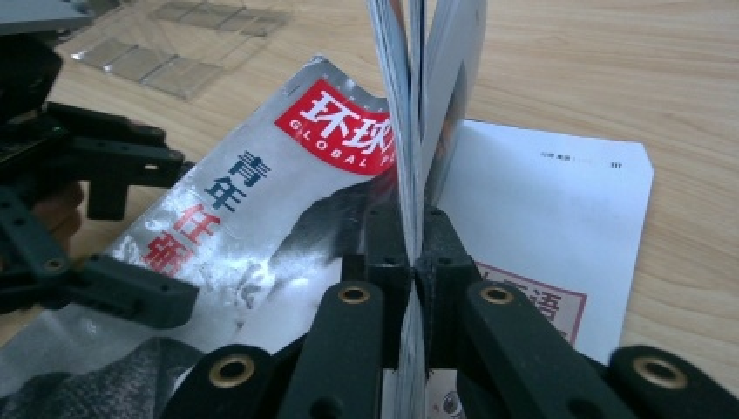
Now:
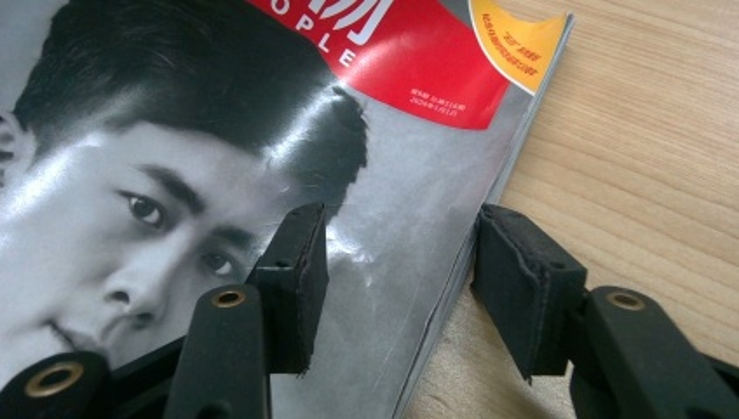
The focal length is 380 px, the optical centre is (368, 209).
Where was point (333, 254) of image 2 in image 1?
hidden
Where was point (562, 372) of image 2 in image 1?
on the gripper
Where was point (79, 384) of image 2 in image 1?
on the gripper
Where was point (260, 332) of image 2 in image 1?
on the gripper
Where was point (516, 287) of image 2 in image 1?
on the gripper
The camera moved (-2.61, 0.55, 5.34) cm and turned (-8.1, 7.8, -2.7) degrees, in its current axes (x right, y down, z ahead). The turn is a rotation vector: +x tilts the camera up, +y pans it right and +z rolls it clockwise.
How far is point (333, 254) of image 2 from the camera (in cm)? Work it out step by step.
Same point in image 1: hidden, so can't triangulate
Depth by eye ≈ 9.8 cm
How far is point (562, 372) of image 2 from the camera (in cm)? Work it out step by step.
Same point in image 1: it moves with the camera, so can't triangulate
Depth by eye ≈ 6.9 cm
